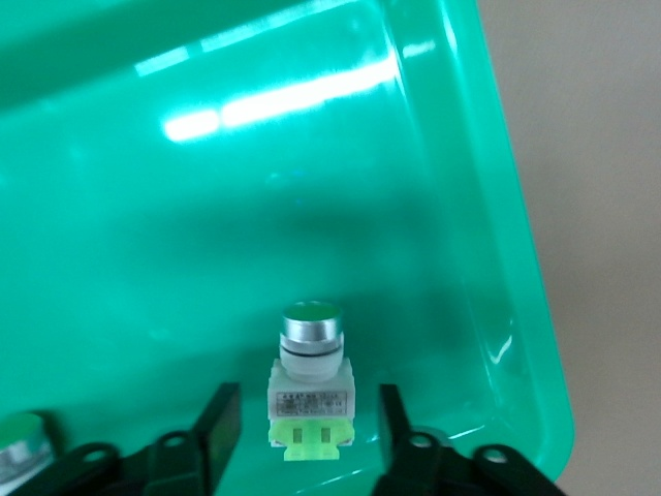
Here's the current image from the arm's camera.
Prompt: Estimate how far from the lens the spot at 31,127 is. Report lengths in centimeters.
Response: 16.2 centimeters.

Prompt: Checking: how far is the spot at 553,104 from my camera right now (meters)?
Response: 0.176 meters.

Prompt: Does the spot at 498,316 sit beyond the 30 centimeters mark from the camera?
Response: No.

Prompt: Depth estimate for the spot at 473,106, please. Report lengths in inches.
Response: 5.7 inches.

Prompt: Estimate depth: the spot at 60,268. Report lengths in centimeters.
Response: 17.6 centimeters.

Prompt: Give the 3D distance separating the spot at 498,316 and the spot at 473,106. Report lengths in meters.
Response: 0.090 meters.

